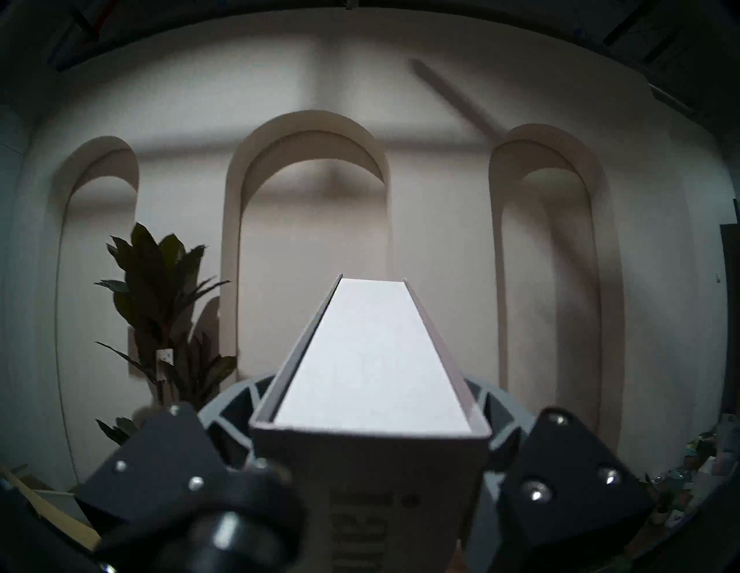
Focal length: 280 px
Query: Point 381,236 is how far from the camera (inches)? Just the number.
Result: 58.5
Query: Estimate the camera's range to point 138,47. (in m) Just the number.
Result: 1.327
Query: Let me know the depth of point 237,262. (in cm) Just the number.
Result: 143.3
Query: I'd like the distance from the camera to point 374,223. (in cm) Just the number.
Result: 149.1
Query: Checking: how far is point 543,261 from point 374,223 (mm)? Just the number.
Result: 986
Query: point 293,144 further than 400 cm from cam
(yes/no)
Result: no
